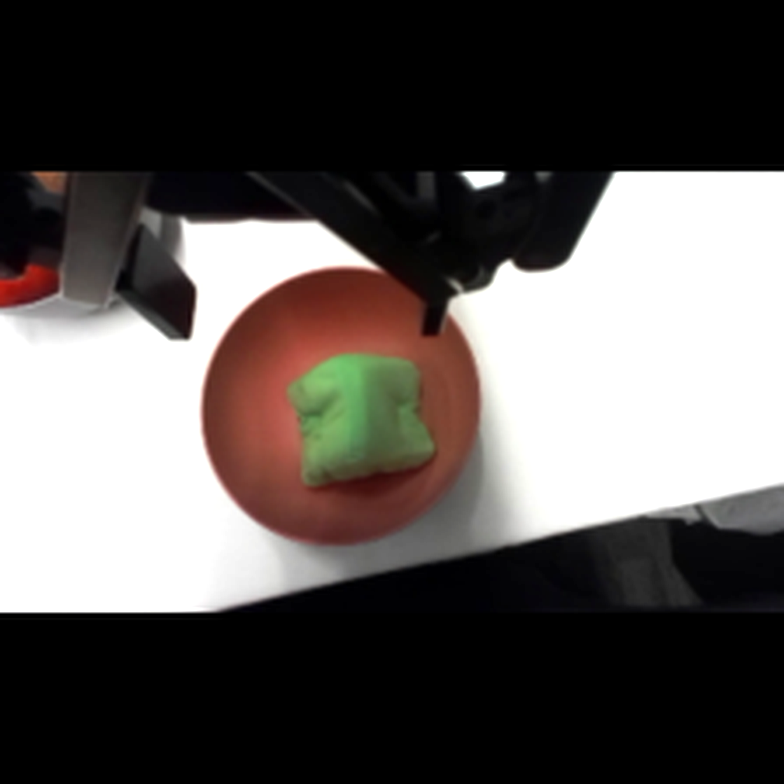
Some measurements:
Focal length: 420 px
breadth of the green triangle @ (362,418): 8cm
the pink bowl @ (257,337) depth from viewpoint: 29cm
